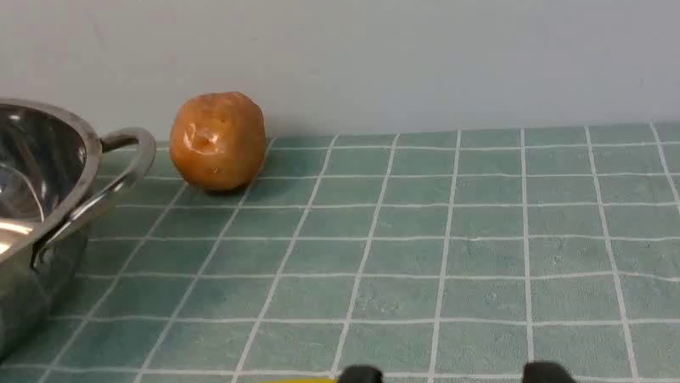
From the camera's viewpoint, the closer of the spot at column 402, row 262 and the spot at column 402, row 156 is the spot at column 402, row 262.
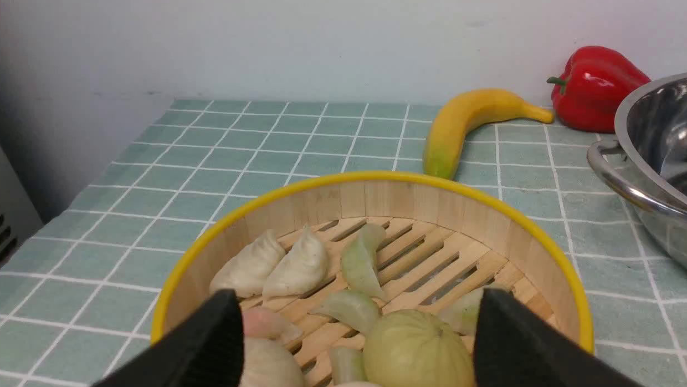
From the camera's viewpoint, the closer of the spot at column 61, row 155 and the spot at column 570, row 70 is the spot at column 570, row 70.
